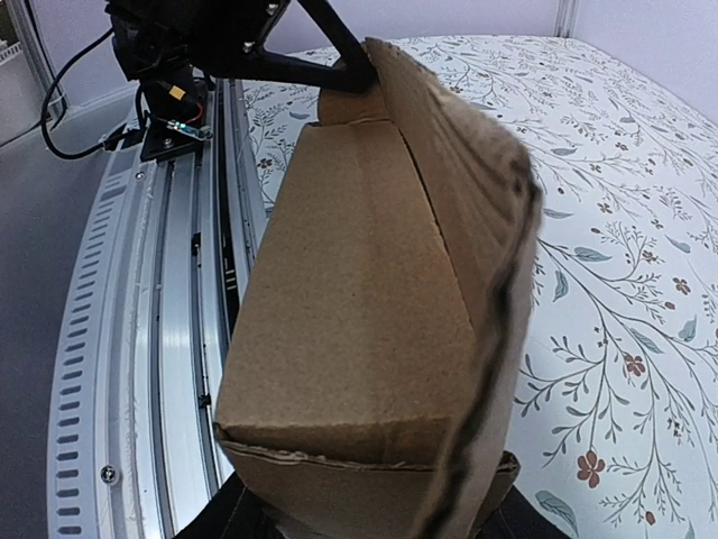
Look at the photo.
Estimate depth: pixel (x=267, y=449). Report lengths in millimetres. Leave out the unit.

59

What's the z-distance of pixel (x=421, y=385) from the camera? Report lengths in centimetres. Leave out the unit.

6.2

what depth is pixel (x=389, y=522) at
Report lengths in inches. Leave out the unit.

2.7

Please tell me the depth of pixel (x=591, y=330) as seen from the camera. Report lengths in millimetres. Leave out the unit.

204

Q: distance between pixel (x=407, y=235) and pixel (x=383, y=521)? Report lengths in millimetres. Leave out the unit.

69

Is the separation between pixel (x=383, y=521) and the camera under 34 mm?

no

